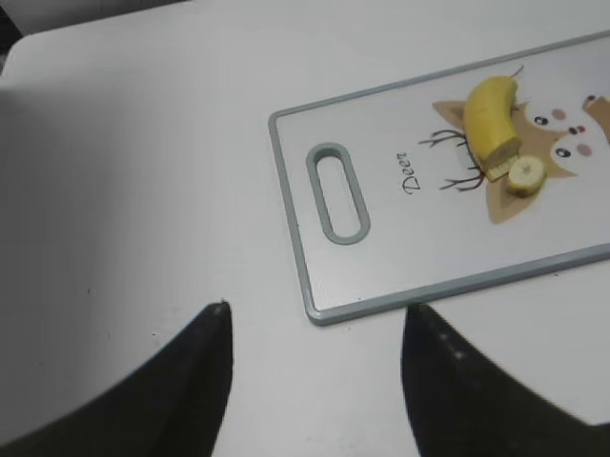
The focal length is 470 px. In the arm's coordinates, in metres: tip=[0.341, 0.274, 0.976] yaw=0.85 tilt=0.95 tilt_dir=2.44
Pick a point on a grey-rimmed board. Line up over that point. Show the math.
Grey-rimmed board: pixel (329, 315)
Where the gripper would land: (320, 453)
Gap right in the image ~ 0.007 m
Gap up in the image ~ 0.086 m
Image right, in the arm's axes = (cos(yaw), sin(yaw)) = (cos(0.85), sin(0.85)) = (0.660, 0.751)
Image up, in the arm's axes = (-sin(yaw), cos(yaw)) = (-0.751, 0.660)
Move = gap right * image right + gap up * image up = 0.007 * (0.660, 0.751) + 0.086 * (-0.751, 0.660) = (-0.060, 0.062) m
Target = tip + move = (0.341, 0.274) + (-0.060, 0.062) = (0.281, 0.336) m
Length of the move = sqrt((-0.060)**2 + 0.062**2) = 0.086 m
Lined up before moving (within 0.02 m)? 0.086 >= 0.02, so no
